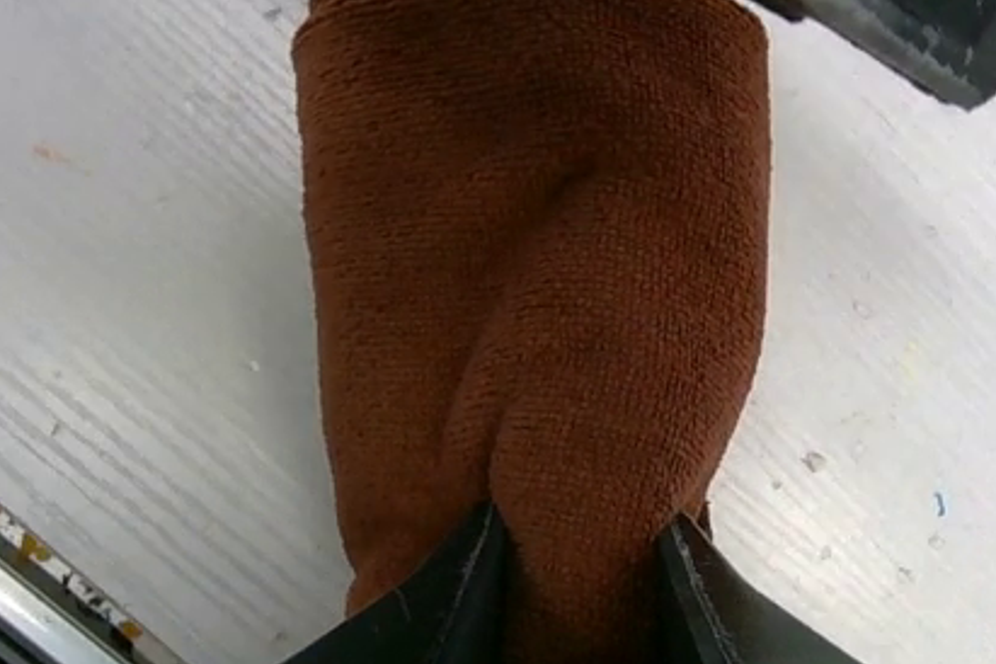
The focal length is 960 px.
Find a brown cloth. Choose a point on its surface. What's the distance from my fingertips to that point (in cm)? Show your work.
Where the fingertips would meet: at (580, 530), depth ≈ 14.9 cm
Brown cloth: at (534, 115), depth ≈ 13.4 cm
Forward = object depth − fingertip depth = 13.4 − 14.9 = -1.5 cm
Right of the fingertips ≈ -0.6 cm
Down from the fingertips ≈ -6.0 cm
Straight-line distance = √(forward² + right² + down²) = √((-1.5)² + (-0.6)² + (-6.0)²) = 6.2 cm
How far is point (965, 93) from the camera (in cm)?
9.6
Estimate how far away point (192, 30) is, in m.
0.192
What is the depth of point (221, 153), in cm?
19.1
